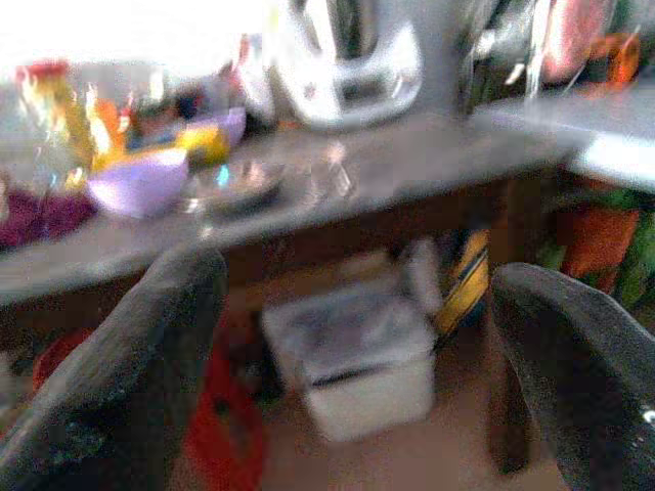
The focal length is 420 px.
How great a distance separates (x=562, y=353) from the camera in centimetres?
7.4

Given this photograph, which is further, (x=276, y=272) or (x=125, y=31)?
(x=125, y=31)

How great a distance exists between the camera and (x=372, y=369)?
87.9 cm

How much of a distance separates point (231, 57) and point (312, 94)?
0.871ft

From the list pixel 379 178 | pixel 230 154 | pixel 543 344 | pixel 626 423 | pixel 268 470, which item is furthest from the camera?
pixel 268 470

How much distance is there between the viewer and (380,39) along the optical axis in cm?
84.0

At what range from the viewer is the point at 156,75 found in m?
0.944

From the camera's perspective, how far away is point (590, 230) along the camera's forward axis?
0.954 m

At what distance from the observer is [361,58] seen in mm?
825

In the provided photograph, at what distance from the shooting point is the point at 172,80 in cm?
94.3

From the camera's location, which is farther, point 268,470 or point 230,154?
point 268,470

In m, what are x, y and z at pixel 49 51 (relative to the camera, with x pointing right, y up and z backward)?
(-0.600, 0.418, -0.879)

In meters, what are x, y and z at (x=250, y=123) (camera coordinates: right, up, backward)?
(-0.180, 0.280, -0.941)

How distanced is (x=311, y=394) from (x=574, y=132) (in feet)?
2.236

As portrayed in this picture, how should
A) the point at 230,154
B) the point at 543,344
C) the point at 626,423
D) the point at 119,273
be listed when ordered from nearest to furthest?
the point at 626,423 → the point at 543,344 → the point at 119,273 → the point at 230,154

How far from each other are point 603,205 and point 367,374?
68.8cm

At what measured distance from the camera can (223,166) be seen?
741 mm

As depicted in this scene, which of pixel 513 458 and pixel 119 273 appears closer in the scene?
pixel 119 273

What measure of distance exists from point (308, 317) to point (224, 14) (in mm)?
726

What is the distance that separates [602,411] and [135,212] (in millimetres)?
558

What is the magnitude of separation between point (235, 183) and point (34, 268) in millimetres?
260

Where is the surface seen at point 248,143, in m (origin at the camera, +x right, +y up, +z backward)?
(-0.167, 0.211, -0.854)

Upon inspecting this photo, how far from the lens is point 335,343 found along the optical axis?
3.010 ft
